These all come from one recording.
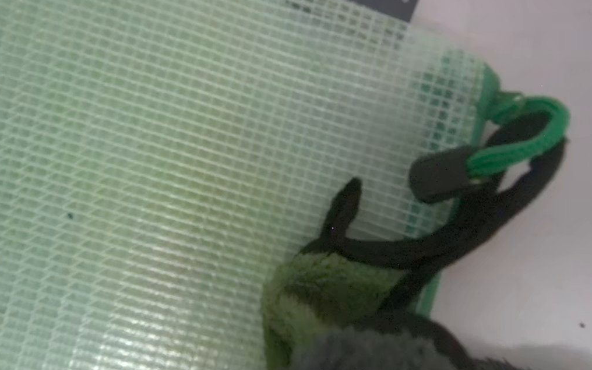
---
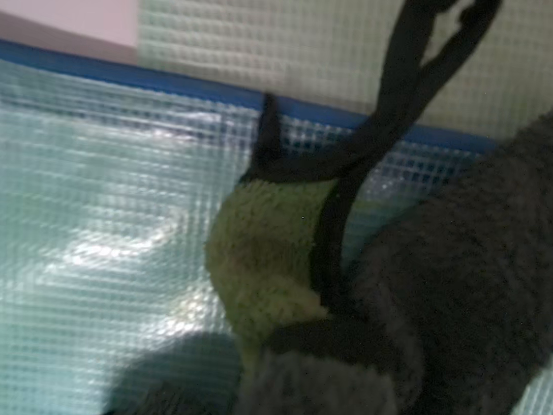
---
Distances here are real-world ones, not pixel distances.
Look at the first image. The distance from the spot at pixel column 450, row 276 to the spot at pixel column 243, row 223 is 6.3 cm.
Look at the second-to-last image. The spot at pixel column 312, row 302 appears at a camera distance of 11.0 cm.
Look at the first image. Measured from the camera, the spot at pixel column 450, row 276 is 11.5 cm away.
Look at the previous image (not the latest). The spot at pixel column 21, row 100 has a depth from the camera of 11.4 cm.
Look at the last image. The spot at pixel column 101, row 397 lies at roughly 11.8 cm from the camera.
